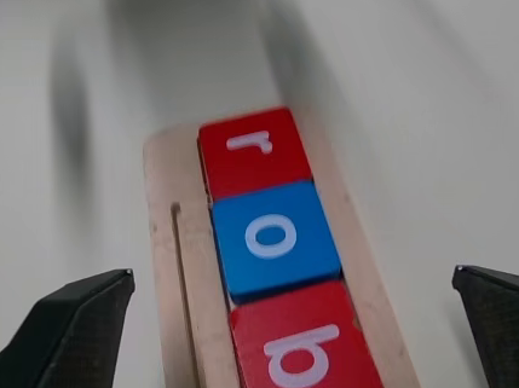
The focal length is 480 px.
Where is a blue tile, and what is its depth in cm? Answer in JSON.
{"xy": [274, 238], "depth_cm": 13.2}
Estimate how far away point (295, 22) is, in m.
0.19
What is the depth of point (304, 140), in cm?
15.2
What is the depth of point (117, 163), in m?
0.16
